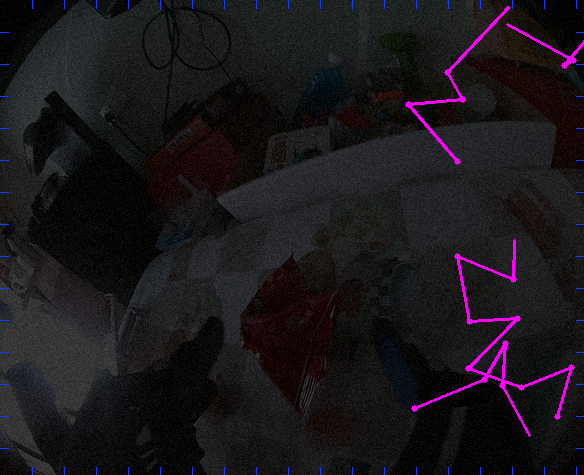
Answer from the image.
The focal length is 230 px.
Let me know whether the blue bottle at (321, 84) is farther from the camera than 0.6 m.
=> No.
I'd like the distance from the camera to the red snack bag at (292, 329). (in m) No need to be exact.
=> 0.10 m.
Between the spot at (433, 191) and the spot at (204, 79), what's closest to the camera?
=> The spot at (433, 191).
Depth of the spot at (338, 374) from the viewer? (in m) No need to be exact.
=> 0.13 m.
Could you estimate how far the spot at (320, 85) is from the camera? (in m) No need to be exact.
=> 0.31 m.
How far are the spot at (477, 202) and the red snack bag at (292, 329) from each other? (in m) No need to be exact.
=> 0.16 m.
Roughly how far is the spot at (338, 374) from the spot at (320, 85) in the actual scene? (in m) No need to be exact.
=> 0.42 m.
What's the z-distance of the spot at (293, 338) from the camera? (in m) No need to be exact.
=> 0.10 m.
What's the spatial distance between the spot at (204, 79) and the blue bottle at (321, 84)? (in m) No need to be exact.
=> 0.28 m.
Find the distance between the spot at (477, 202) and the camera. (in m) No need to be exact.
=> 0.12 m.
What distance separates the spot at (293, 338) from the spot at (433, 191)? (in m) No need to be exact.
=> 0.15 m.
